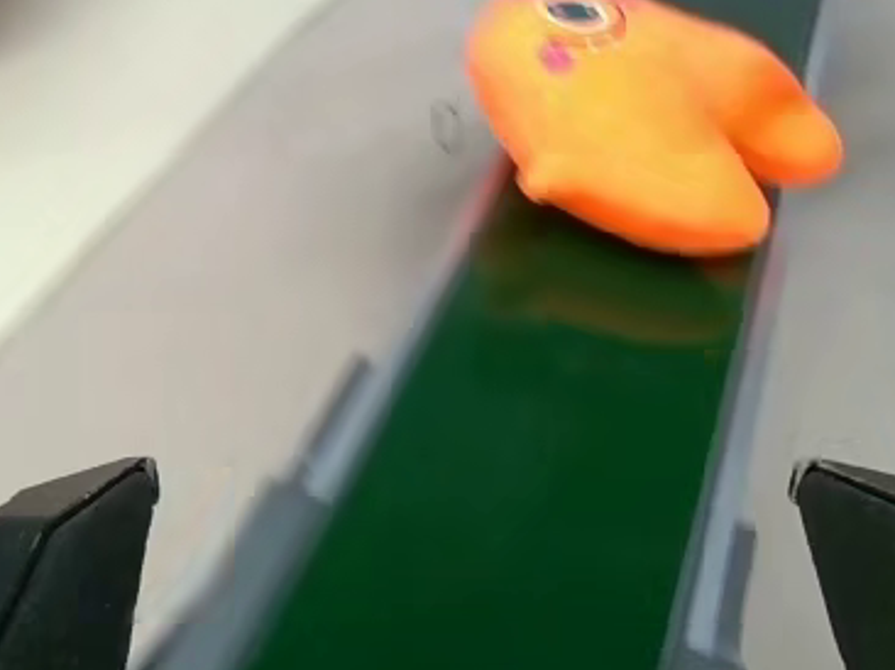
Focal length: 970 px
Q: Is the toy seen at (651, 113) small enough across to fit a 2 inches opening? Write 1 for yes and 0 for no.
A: 0
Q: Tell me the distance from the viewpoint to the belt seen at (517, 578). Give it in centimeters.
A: 19.2 centimeters
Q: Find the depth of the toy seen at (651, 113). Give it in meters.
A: 0.256 meters
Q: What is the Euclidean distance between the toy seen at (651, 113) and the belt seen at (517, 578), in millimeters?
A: 138 millimeters
